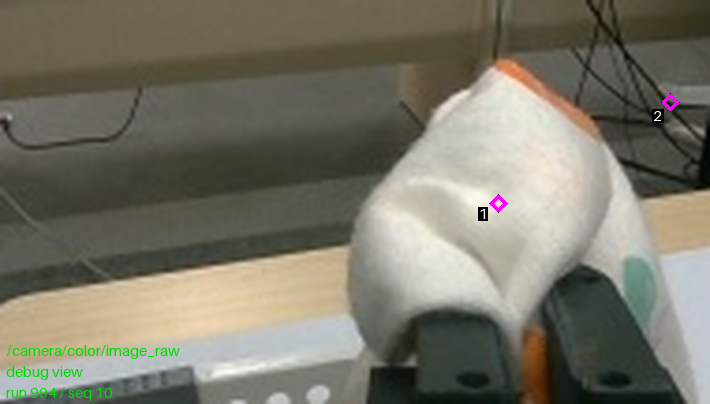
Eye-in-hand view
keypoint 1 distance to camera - 10.5 centimetres
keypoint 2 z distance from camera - 224.6 centimetres
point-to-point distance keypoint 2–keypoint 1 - 233.2 centimetres
